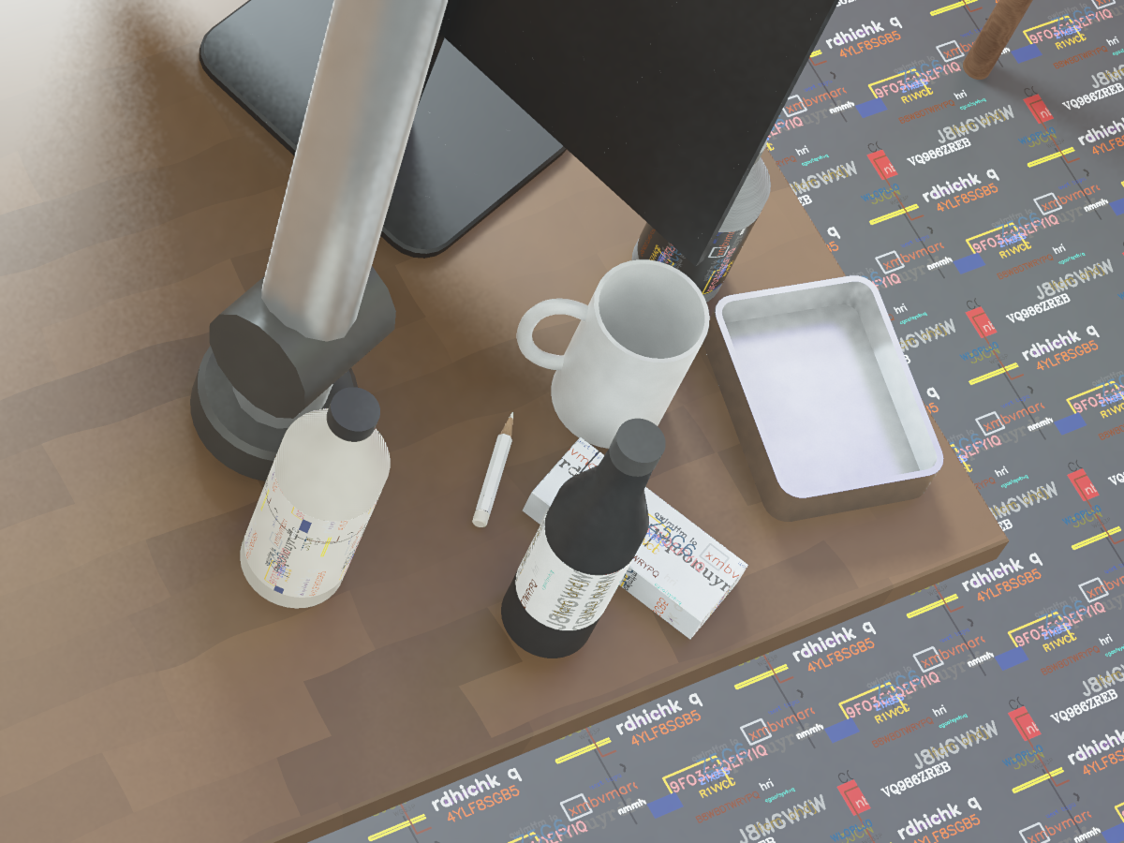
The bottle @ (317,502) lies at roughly 258 cm from the camera.
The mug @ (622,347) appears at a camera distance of 272 cm.
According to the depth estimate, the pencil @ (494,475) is 277 cm from the camera.
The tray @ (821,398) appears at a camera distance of 287 cm.
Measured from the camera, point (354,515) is 260 cm away.
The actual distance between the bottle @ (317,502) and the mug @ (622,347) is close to 25 cm.
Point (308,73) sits 289 cm from the camera.
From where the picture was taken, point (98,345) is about 276 cm away.
